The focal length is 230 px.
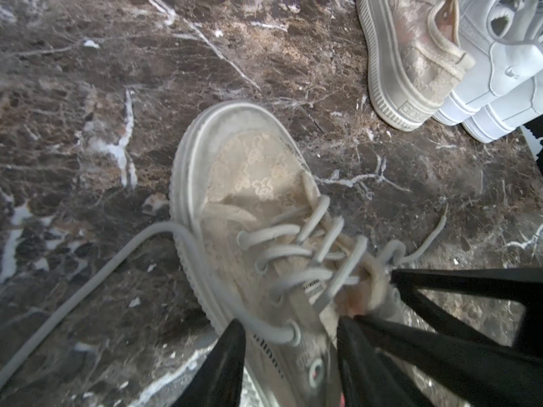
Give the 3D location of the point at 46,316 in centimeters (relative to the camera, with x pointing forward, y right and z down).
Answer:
(13.2, -11.9, 5.6)

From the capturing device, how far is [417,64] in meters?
0.219

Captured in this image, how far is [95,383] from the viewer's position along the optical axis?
13.1 centimetres

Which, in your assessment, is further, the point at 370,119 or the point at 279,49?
the point at 370,119

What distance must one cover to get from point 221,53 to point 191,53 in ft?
0.086

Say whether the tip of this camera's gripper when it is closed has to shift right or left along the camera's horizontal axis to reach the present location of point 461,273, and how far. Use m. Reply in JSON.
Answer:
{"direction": "right", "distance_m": 0.093}

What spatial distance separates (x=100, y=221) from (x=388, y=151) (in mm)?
272

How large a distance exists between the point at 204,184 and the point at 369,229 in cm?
16.2

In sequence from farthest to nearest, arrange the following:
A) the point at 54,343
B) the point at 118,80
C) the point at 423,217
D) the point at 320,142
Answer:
the point at 423,217, the point at 320,142, the point at 118,80, the point at 54,343

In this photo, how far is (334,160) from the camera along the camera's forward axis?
22.5cm

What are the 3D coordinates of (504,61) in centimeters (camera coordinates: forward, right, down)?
(22.2, 24.9, -14.2)

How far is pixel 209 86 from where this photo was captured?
198mm

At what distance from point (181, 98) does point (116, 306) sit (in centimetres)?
14.4

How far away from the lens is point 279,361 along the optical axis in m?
0.102

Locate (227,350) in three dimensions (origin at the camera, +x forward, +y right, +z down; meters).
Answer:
(0.078, -0.014, 0.045)

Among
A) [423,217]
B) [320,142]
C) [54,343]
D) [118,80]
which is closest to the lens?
[54,343]

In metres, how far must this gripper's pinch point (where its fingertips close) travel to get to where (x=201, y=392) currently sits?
0.042

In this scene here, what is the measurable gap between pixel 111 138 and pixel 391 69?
27.1 centimetres

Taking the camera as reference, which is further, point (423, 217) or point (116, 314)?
point (423, 217)

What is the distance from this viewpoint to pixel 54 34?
16.8cm

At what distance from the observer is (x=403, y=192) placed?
24.8cm

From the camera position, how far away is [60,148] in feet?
0.500

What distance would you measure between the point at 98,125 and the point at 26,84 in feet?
0.149

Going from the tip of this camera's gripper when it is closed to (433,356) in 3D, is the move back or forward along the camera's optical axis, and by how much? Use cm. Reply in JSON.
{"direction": "back", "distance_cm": 2.0}

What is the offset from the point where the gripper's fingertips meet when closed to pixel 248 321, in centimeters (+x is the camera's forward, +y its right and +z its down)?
(0.7, -1.7, 0.1)

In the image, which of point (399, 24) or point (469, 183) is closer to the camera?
point (399, 24)

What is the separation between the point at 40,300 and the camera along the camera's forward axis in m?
0.133
